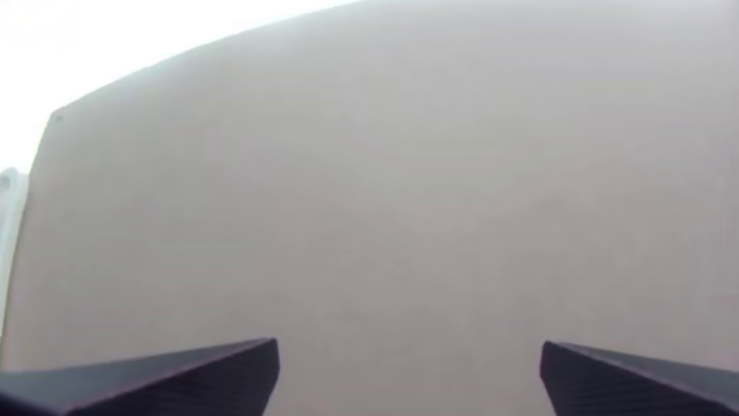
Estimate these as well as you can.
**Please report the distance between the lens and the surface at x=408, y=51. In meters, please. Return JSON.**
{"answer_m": 0.375}

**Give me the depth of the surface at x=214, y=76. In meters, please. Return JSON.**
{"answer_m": 0.395}

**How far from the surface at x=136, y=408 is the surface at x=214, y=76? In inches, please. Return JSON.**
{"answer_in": 15.3}

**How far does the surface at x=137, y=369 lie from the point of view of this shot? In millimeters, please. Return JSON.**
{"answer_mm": 65}

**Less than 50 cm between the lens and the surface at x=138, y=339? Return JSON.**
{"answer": true}

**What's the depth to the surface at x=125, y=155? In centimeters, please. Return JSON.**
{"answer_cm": 34.9}

